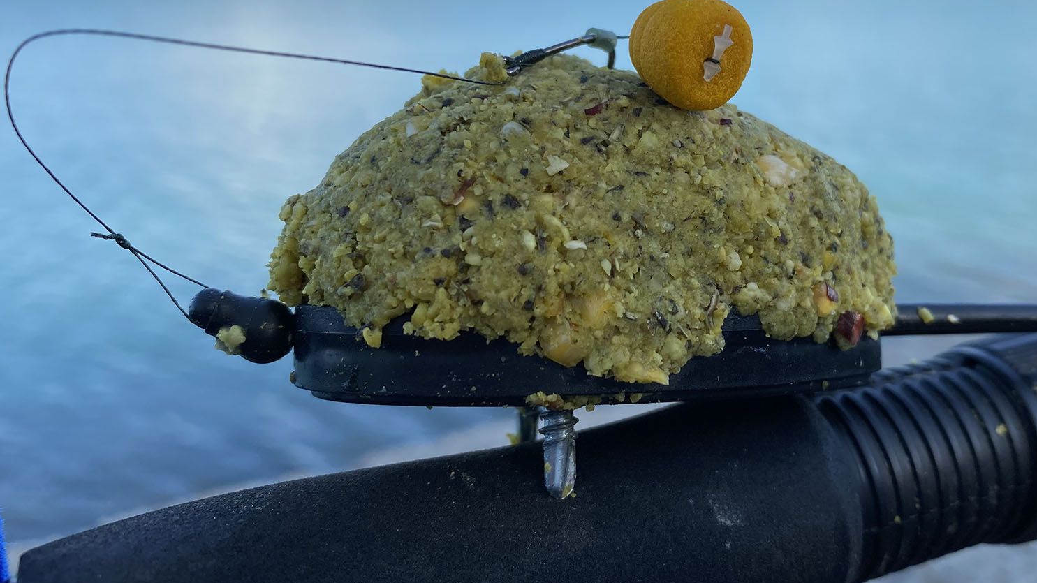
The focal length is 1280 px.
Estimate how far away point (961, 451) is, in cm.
15.8
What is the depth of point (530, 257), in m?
0.12
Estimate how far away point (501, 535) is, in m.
0.12
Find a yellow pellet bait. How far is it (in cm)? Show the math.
Position in the image: (692, 50)
Edge pixels: (631, 28), (746, 70)
Size in the image = sqrt((746 - 631)**2 + (70 - 28)**2) = 122 px
Real size ~ 1.2 cm
Depth = focal length * real size / size in the image = 1280 * 1.2 / 122 = 12.6 cm
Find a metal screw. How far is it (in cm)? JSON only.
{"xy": [558, 452], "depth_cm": 12.6}
